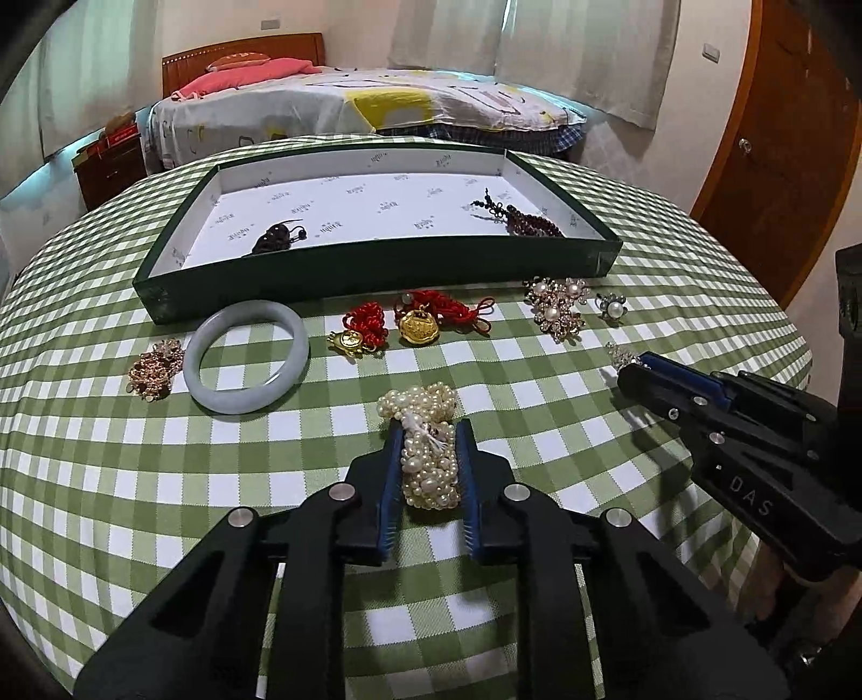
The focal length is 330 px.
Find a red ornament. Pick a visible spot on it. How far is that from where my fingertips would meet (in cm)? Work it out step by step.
Where the fingertips would meet: pixel (430, 433), depth ≈ 13.1 cm
Red ornament: pixel (366, 319), depth ≈ 16.2 cm
Forward = object depth - fingertip depth = 16.2 - 13.1 = 3.1 cm
Right of the fingertips ≈ -3.2 cm
Down from the fingertips ≈ -4.8 cm
Distance = √(forward² + right² + down²) = √(3.1² + (-3.2)² + (-4.8)²) = 6.5 cm
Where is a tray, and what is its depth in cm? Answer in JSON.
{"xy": [390, 217], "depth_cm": 25.4}
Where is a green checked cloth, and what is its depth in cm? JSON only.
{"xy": [420, 630], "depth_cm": 8.3}
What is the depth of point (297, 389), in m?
0.143
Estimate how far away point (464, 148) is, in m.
0.328
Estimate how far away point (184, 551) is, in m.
0.084
